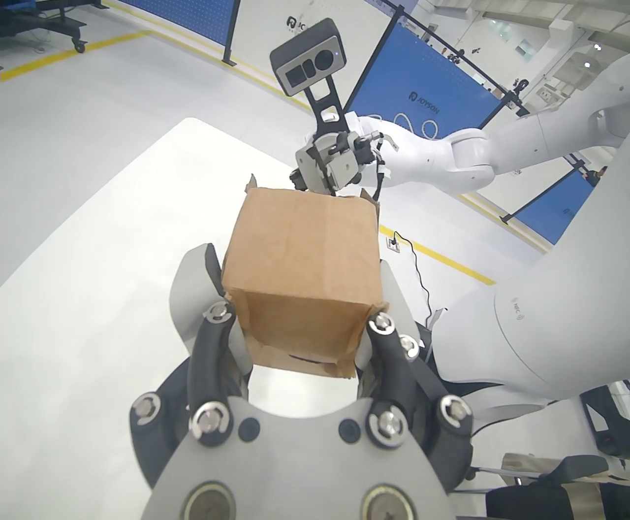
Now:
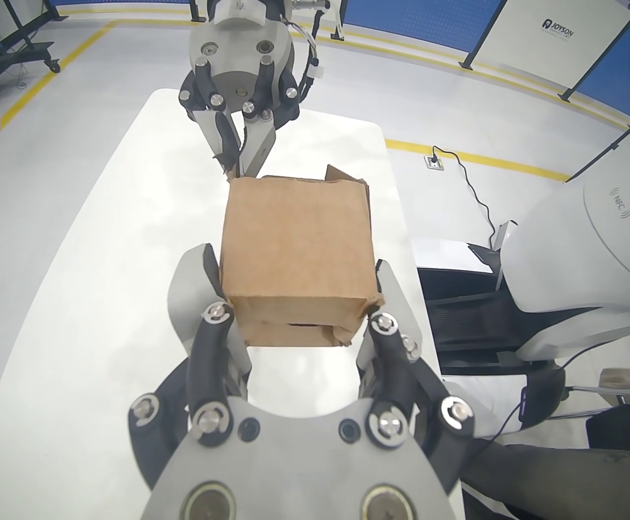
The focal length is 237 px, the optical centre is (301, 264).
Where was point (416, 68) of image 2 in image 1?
hidden
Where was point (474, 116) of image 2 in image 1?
[430, 216]
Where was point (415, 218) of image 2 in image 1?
hidden
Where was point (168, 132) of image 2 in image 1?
[192, 156]
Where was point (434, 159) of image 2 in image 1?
[393, 242]
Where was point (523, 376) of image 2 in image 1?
hidden
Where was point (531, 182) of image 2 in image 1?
[465, 281]
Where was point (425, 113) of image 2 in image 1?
[393, 203]
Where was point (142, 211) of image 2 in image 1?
[152, 215]
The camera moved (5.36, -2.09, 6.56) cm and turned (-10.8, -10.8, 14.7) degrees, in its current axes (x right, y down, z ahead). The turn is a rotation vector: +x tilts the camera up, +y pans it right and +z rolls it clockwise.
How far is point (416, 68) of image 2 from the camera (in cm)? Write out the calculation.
Same point in image 1: hidden, so can't triangulate
Depth ≈ 226.0 cm
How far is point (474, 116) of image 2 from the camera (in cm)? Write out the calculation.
Same point in image 1: (430, 216)
Lens distortion: too large to triangulate
Depth ≈ 195.2 cm
